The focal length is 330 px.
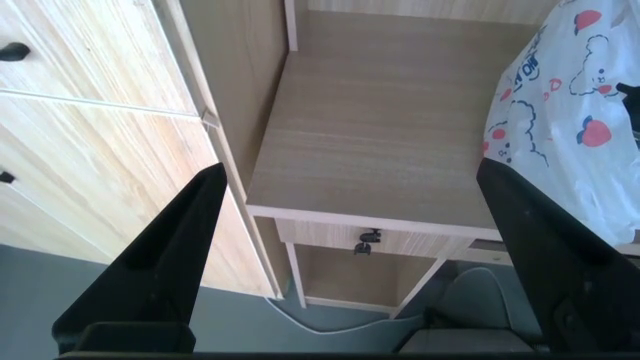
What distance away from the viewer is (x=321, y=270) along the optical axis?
39.30 inches

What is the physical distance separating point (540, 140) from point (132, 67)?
0.455 meters

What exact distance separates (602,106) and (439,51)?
346mm

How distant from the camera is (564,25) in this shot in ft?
1.265

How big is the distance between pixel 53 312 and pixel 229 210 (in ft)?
3.099

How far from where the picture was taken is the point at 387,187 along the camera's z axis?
451mm

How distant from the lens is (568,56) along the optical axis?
364 millimetres

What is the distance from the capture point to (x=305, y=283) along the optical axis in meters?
0.936

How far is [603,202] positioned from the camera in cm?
34.1

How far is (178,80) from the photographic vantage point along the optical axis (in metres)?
0.325

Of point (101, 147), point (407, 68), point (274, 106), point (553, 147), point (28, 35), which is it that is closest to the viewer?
point (28, 35)

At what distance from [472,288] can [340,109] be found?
0.851 meters

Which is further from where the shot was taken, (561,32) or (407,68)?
(407,68)

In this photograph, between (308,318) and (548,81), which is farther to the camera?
(308,318)

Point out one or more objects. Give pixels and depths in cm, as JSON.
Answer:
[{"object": "bag", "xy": [565, 119], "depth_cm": 34.8}]

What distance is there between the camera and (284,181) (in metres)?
0.454

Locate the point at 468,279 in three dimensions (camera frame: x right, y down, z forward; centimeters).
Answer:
(48.9, 30.3, 110.1)

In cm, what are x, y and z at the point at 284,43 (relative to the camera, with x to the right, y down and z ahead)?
(-6.5, -26.0, 59.6)
